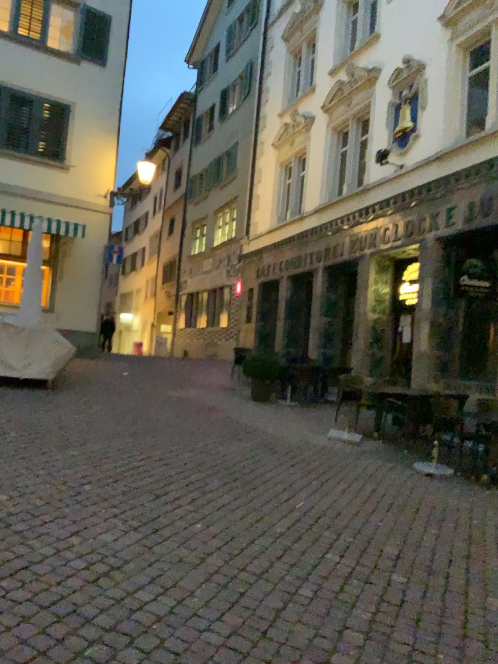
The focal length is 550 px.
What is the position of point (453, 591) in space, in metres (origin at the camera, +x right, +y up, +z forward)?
(1.22, -1.58, 3.27)

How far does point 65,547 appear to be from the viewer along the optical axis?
9.96ft

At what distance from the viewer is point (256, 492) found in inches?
179

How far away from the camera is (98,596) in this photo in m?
2.59

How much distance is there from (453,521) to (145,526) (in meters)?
2.51

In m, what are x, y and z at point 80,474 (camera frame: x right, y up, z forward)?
(-1.30, -1.16, 4.28)

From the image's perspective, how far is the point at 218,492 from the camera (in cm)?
441

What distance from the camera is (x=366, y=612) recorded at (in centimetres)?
283

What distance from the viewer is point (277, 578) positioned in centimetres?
307

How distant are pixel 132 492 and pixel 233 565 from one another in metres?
1.22

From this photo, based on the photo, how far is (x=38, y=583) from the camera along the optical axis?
103 inches

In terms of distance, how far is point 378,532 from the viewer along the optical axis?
4.00 metres

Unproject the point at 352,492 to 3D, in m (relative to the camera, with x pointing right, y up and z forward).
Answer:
(0.91, -1.45, 4.77)

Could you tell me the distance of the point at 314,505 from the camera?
4.36m
